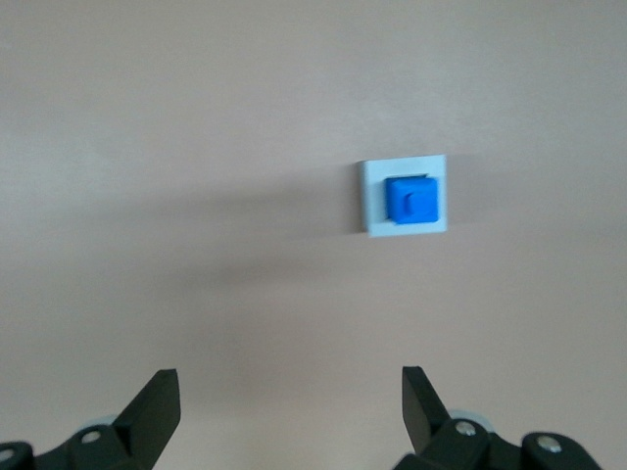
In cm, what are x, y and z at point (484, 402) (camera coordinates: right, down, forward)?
(25.6, 25.8, 57.6)

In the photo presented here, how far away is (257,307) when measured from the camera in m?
0.56

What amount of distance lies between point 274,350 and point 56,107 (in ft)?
1.50

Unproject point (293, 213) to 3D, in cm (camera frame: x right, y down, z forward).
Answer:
(-3.4, -3.0, 53.0)

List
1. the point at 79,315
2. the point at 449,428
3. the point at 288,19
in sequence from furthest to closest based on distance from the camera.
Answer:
the point at 79,315
the point at 288,19
the point at 449,428

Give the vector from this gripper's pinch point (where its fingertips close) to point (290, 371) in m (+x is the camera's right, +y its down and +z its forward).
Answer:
(-0.032, 0.154, 0.419)

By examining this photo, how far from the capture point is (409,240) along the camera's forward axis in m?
0.53

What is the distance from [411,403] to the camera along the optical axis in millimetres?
123

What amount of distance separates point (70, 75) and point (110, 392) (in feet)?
1.54

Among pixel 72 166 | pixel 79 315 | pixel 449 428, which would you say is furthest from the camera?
pixel 79 315

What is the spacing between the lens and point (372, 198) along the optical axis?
0.45 meters

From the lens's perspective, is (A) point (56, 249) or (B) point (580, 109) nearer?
(B) point (580, 109)

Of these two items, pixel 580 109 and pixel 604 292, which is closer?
pixel 580 109

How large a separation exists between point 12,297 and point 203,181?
346mm

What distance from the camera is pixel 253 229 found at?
0.54m

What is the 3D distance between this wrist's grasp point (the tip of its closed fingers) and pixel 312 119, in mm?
408

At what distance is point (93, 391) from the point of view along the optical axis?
589 mm

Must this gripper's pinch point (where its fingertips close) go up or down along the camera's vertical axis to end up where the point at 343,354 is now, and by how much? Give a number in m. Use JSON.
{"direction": "down", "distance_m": 0.126}

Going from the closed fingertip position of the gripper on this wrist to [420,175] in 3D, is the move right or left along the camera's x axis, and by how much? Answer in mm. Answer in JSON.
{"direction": "right", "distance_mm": 130}

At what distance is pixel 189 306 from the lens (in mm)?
559

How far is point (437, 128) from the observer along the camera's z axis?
0.50 m

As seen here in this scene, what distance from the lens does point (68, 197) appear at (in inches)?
20.97

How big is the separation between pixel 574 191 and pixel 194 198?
20.71 inches

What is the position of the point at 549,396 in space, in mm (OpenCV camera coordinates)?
(353, 246, 571)

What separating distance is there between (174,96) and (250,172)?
5.58 inches

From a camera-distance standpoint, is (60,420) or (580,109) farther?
(60,420)

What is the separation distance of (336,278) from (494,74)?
0.34 m
